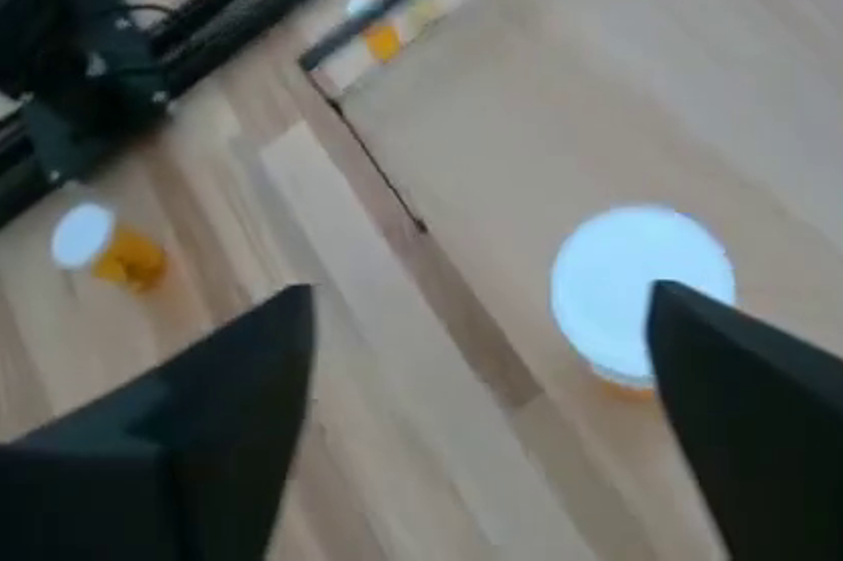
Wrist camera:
What depth does the camera see the small bottle located at [377, 35] at? Give it in cm. Digits only. 51.1
Is the white cap located at [84, 229] still farther away than 42 cm along the line the tool tip is pointing? no
Where is the small bottle located at [377, 35] left-right relative to the gripper fingers, and how far? Give it in cm. left by 4.5
